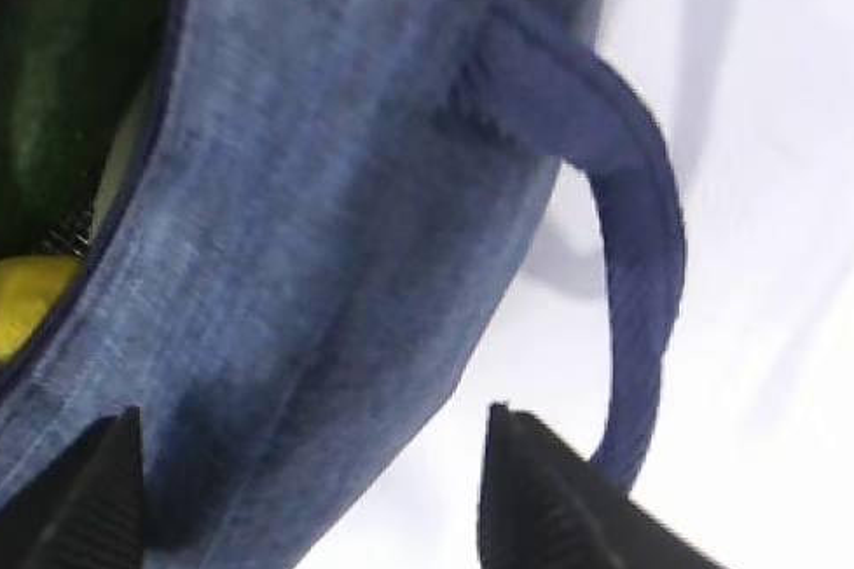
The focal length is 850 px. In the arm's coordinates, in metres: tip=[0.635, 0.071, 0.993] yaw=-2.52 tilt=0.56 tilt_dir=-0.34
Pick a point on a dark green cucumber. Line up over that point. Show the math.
Dark green cucumber: at (18, 164)
Spot straight below the gripper: (472, 378)
Error right in the image ≈ -0.088 m
Error up in the image ≈ 0.057 m
Image right, in the arm's axes = (cos(yaw), sin(yaw)) = (cos(-2.52), sin(-2.52)) = (-0.813, -0.582)
Image up, in the arm's axes = (-sin(yaw), cos(yaw)) = (0.582, -0.813)
Move = error right × image right + error up × image up = -0.088 × (-0.813, -0.582) + 0.057 × (0.582, -0.813) = (0.105, 0.005) m
New position = tip + move = (0.635, 0.071) + (0.105, 0.005) = (0.740, 0.076) m
Distance to move = √(0.105² + 0.005²) = 0.105 m
Lined up to begin with (within 0.02 m)? 0.105 ≥ 0.02, so no
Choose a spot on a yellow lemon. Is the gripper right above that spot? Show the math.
Yellow lemon: at (18, 288)
Spot straight below the gripper: (472, 378)
Error right in the image ≈ -0.096 m
Error up in the image ≈ 0.028 m
Image right, in the arm's axes = (cos(yaw), sin(yaw)) = (cos(-2.52), sin(-2.52)) = (-0.813, -0.582)
Image up, in the arm's axes = (-sin(yaw), cos(yaw)) = (0.582, -0.813)
Move = error right × image right + error up × image up = -0.096 × (-0.813, -0.582) + 0.028 × (0.582, -0.813) = (0.094, 0.033) m
New position = tip + move = (0.635, 0.071) + (0.094, 0.033) = (0.729, 0.104) m
Distance to move = √(0.094² + 0.033²) = 0.100 m
Lined up (within 0.02 m)? 0.100 ≥ 0.02, so no
